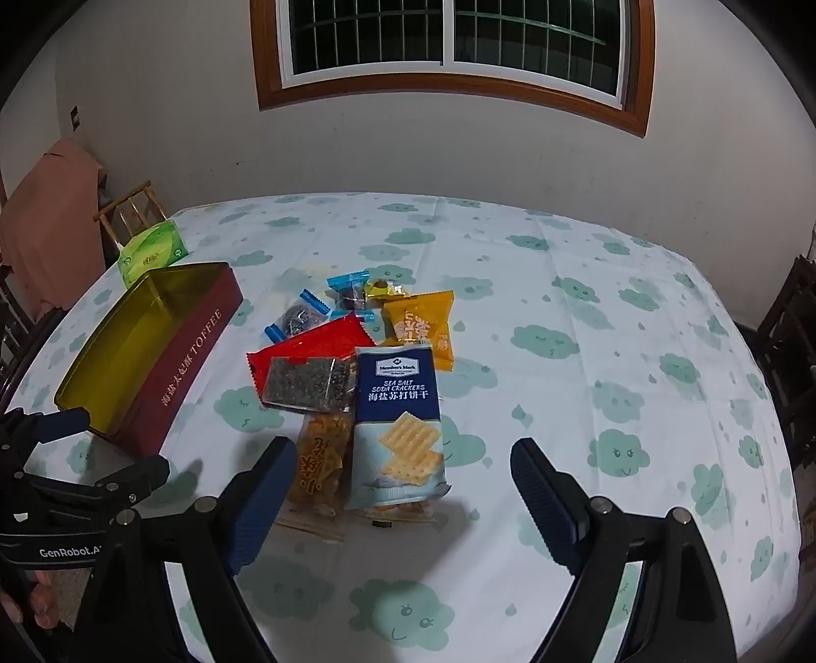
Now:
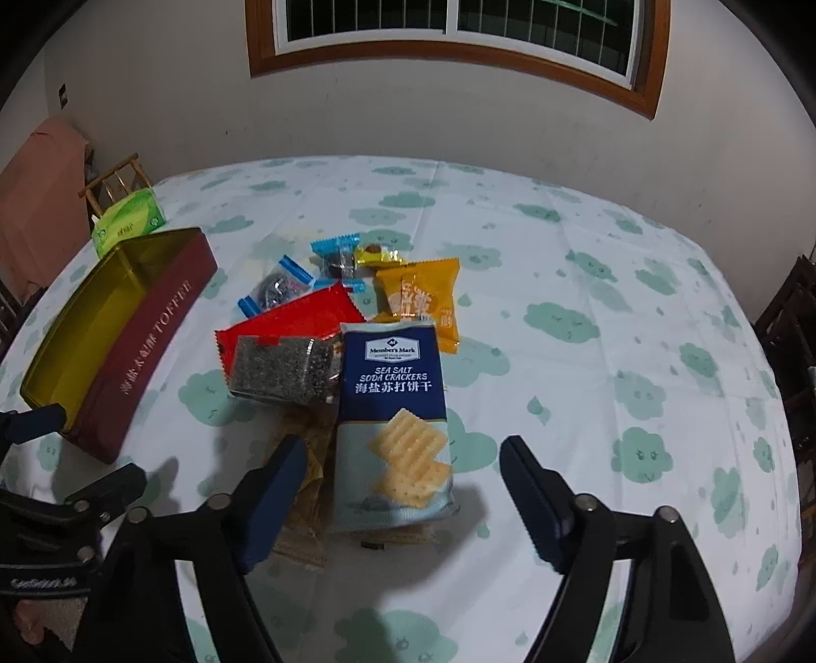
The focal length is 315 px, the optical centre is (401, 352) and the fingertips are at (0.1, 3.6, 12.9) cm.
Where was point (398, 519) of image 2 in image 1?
[402, 495]
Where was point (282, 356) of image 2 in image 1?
[310, 373]
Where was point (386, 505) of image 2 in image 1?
[392, 483]
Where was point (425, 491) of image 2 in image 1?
[423, 473]
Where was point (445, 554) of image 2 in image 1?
[443, 532]
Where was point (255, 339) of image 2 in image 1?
[286, 359]
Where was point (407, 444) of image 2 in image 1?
[409, 438]
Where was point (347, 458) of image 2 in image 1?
[362, 450]
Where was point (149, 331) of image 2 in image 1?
[186, 353]
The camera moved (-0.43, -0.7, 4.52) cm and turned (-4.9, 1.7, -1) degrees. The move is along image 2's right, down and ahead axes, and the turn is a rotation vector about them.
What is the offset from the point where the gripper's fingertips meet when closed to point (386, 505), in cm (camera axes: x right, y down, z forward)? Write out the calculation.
Match in image 1: (392, 483)
Lens distortion: small
With the camera's turn undone = (392, 483) rotated by (4.9, -1.7, 1) degrees = (381, 452)
Parallax in y = 452 - 505 = -53 px
Pixels from centre = 452 - 352 = 100 px
Depth = (focal length · move down - pixels from centre · move ahead) / parallax = (315 · (-0.7) - 100 · 4.52) / (-53) = (-220.5 - 452) / (-53) = -672.5 / (-53) = 12.7 cm
Right of the camera ≈ -0.7 cm
Down from the camera ≈ 6.7 cm
From the fingertips = (right, down, depth) - fingertips = (-0.7, 6.7, 12.7) - (0.1, 3.6, 12.9) = (-0.8, 3.1, -0.2) cm
Would closing now pinch that exact spot? no
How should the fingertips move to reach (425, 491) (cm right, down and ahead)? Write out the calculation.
Match in image 1: (423, 473)
Lens distortion: small
With the camera's turn undone = (423, 473) rotated by (4.9, -1.7, 1) degrees = (411, 443)
Parallax in y = 443 - 491 = -48 px
Pixels from centre = 443 - 352 = 91 px
Depth = (focal length · move down - pixels from centre · move ahead) / parallax = (315 · (-0.7) - 91 · 4.52) / (-48) = (-220.5 - 411.32) / (-48) = -631.82 / (-48) = 13.2 cm
Right of the camera ≈ 1.1 cm
Down from the camera ≈ 6.2 cm
From the fingertips = (right, down, depth) - fingertips = (1.1, 6.2, 13.2) - (0.1, 3.6, 12.9) = (1.0, 2.6, 0.3) cm
Would closing now pinch that exact spot? no
